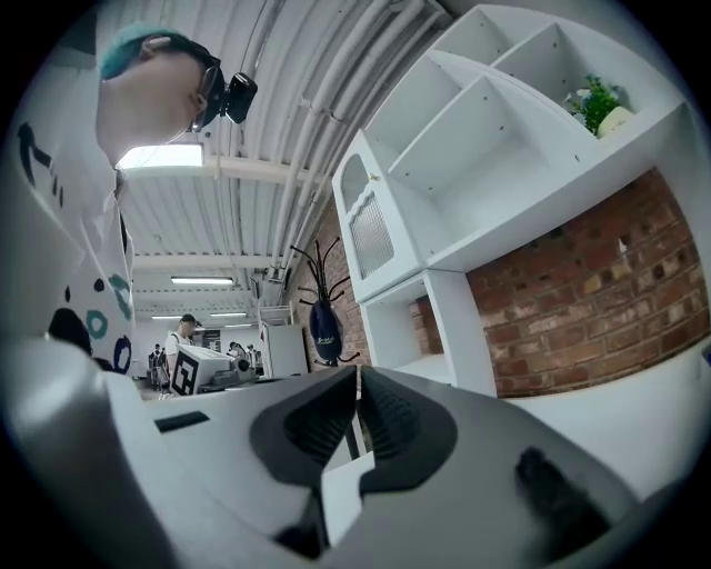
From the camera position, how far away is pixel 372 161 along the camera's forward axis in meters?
0.491

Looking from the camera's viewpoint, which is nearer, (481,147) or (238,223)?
(481,147)

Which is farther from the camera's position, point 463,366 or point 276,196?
point 276,196

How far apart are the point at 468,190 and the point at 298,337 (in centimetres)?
259.3

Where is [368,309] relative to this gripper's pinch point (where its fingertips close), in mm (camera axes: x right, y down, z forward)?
(43, 42, 466)

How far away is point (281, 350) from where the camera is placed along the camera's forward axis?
7.159 feet

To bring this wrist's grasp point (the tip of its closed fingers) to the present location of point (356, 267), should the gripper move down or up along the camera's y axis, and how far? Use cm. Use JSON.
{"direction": "up", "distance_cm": 10.5}

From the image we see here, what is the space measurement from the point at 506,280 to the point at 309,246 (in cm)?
225.5

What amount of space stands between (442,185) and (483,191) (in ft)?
0.504

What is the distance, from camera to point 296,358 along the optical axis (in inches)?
88.35

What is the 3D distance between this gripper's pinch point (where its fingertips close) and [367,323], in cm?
46.1

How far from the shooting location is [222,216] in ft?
6.128

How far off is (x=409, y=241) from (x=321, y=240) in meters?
1.627

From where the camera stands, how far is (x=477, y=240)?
27.2 cm

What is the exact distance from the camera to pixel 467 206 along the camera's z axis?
0.476 metres

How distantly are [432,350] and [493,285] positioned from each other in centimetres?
36.4

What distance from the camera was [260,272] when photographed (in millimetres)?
3636

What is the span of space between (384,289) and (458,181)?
46.9 centimetres

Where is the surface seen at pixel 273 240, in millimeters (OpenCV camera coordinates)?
(-1504, -740, 2766)

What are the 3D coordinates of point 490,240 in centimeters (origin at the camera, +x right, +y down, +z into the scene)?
(26.9, -8.4, 28.3)

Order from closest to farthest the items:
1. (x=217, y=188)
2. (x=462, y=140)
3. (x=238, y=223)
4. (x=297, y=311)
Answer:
(x=462, y=140)
(x=217, y=188)
(x=238, y=223)
(x=297, y=311)

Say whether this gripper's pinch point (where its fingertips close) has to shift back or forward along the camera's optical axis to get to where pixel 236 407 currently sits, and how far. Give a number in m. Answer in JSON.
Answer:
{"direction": "back", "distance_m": 0.064}

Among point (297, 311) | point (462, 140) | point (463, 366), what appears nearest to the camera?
point (463, 366)

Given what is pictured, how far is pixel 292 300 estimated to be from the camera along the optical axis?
10.945 feet

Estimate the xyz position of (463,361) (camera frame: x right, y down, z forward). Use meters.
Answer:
(0.239, 0.180, 0.320)

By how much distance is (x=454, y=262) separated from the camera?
0.371 meters
